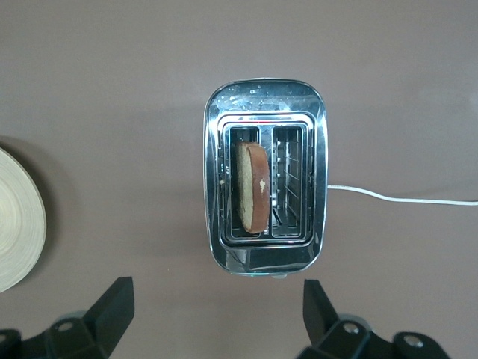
how far ahead along the gripper direction is the bread at pixel [251, 156]
(a) 6.3 inches
(b) 0.8 inches
(c) 3.1 inches
(d) 1.5 inches
a

In the gripper frame, how far must I translate up or down so I'm aligned with the toaster at pixel [278, 114]?
(a) down: 4.6 inches
(b) up: 4.6 inches
b

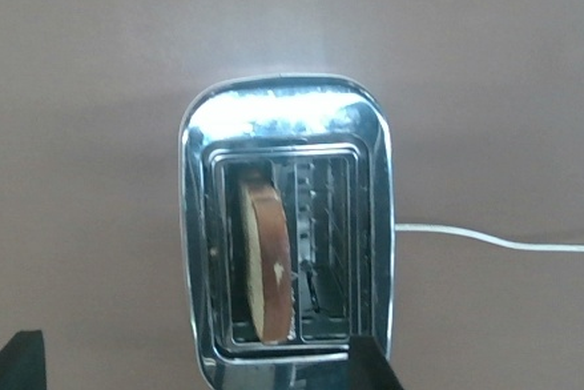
how far ahead along the gripper direction is the bread at pixel [264, 217]
(a) 6.7 inches
(b) 3.1 inches
a

In the gripper frame, how far must I translate up or down so I'm aligned with the bread at pixel [264, 217]?
Up: 0.1 inches

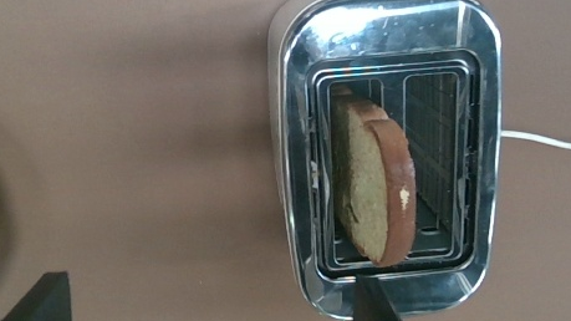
how far ahead along the gripper direction is the bread at pixel [372, 162]
(a) 3.1 inches
(b) 5.6 inches
b

In the gripper frame, how far must I translate up or down so I'm aligned with the bread at pixel [372, 162]?
Up: 0.4 inches

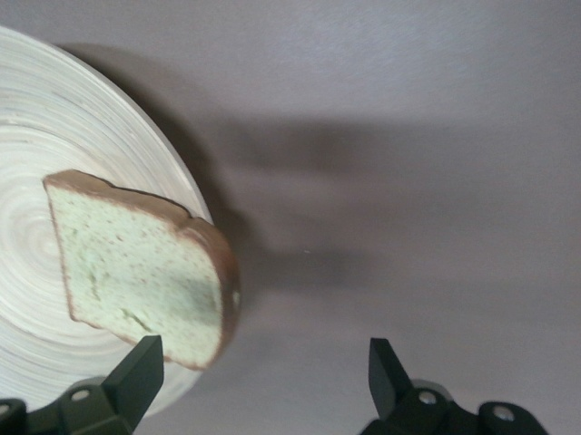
how far ahead along the gripper direction is the plate at pixel [65, 118]
(a) 3.0 inches
(b) 6.2 inches
(c) 1.5 inches
a

In the gripper frame, how far must I translate up or down so I'm aligned with the bread at pixel [150, 269]?
(a) down: 0.8 inches
(b) up: 0.8 inches
b

